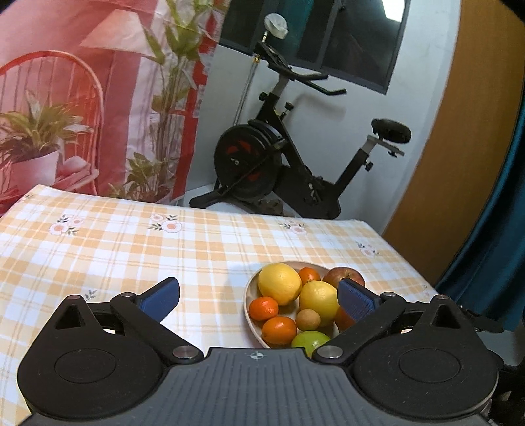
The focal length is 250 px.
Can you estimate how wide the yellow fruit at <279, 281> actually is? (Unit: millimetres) 58 millimetres, roughly.
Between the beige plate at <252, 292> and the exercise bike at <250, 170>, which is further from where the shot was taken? The exercise bike sits farther back.
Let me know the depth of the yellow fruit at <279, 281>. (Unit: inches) Around 11.8 inches.
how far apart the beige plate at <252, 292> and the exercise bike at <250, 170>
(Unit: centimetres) Around 115.5 centimetres, point to point.
